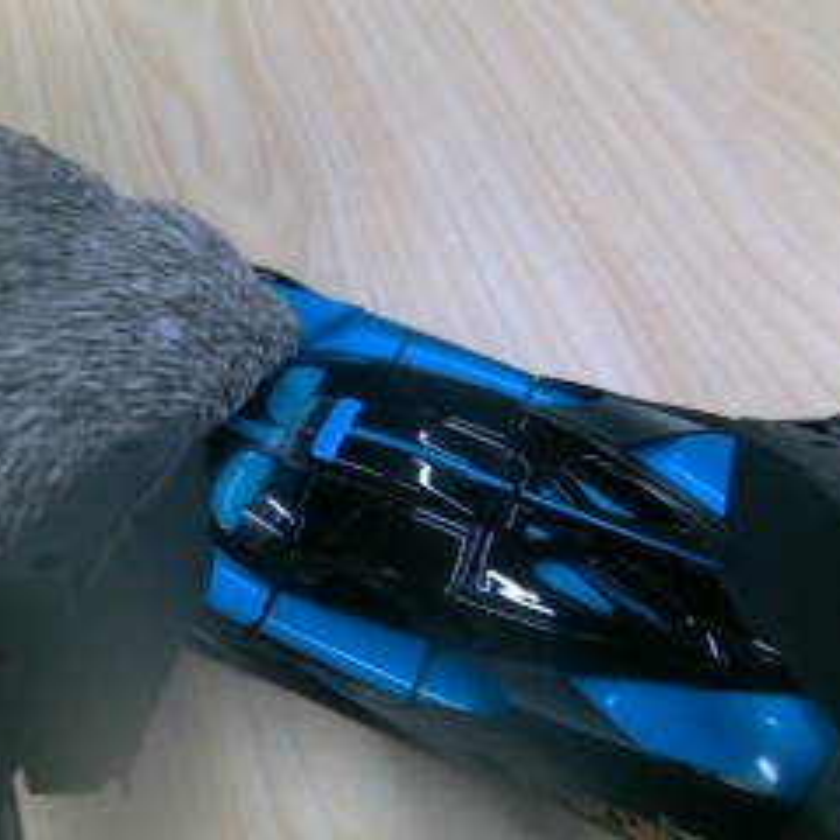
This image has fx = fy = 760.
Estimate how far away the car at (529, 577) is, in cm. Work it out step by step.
True size ≈ 6.3 cm
Opposite edges: (470, 763), (590, 386)
Size in the image = √((590 - 470)² + (763 - 386)²) = 396 px
Depth = focal length × true size / size in the image = 760 × 6.3 / 396 = 12.1 cm
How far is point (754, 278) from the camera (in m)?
0.184
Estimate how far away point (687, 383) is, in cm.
16.7
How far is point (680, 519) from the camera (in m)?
0.115
